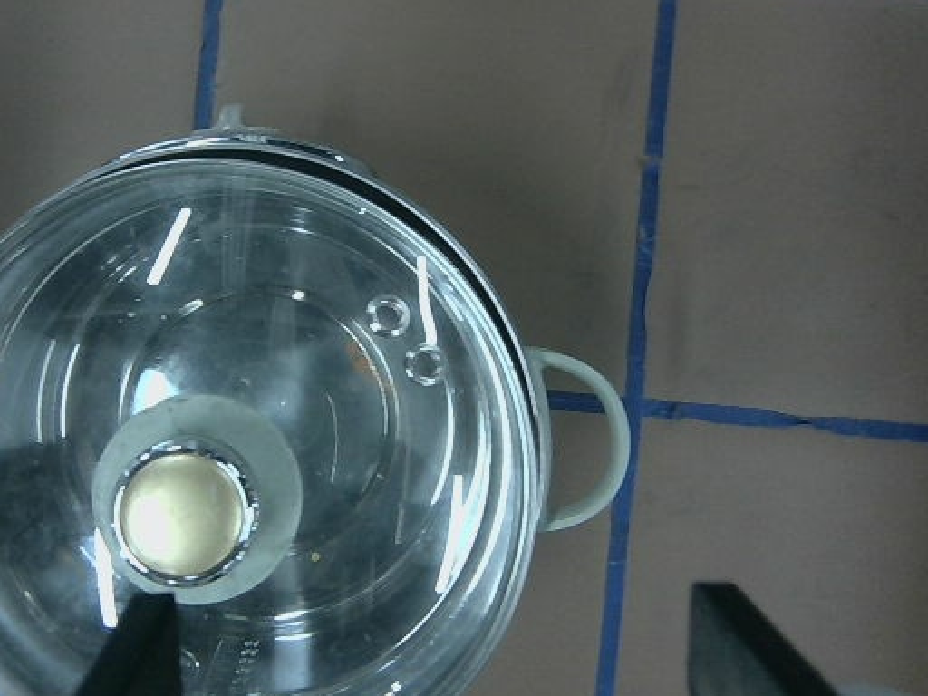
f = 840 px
What's the distance between the gripper's fingertips and the lid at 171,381? Roughly is fine.
=> 10 inches
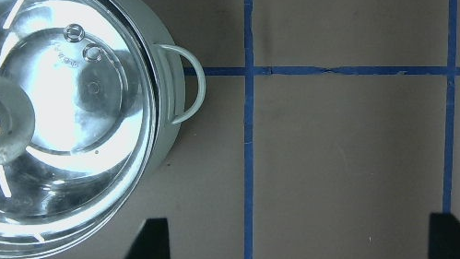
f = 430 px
What's the distance between the gripper's fingertips and the lid? Roughly is fine.
=> 14 inches
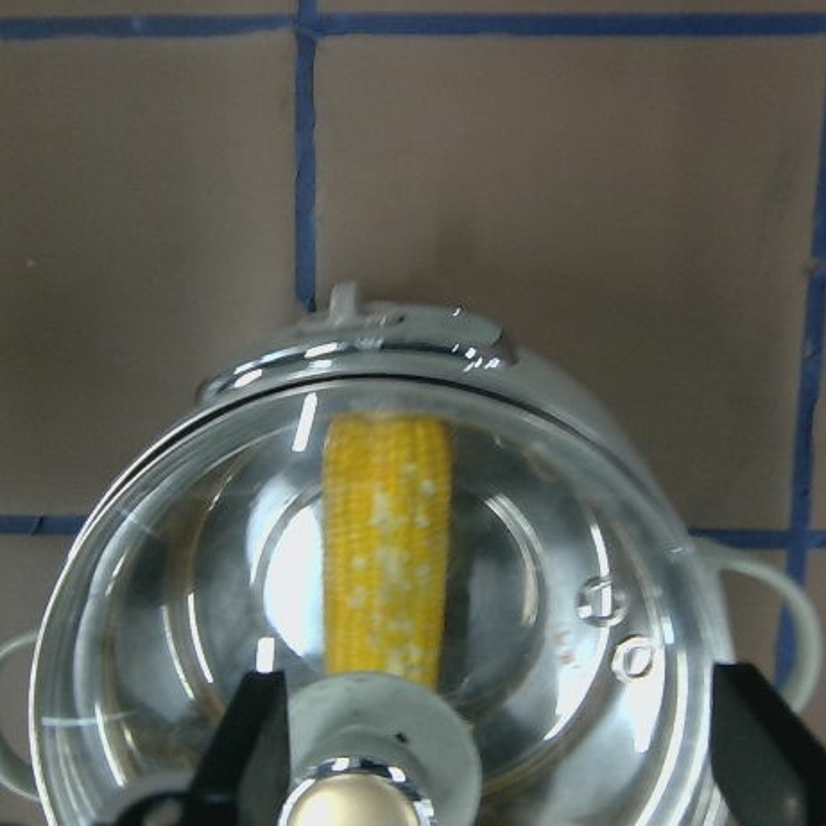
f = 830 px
What's the distance between the gripper's fingertips and the lid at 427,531? Roughly is fine.
=> 7 inches
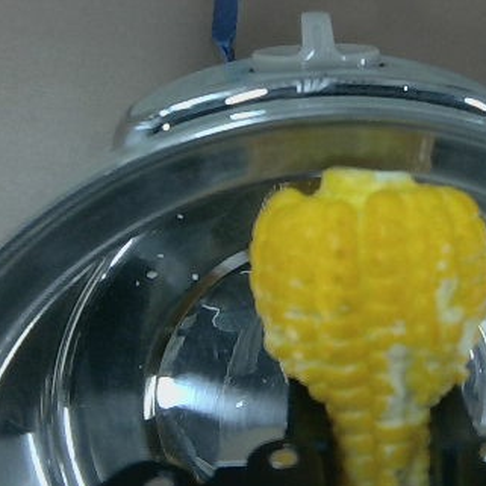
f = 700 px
What's the distance between the gripper's fingertips and the lid at 99,348? Roughly is fine.
=> 5 inches
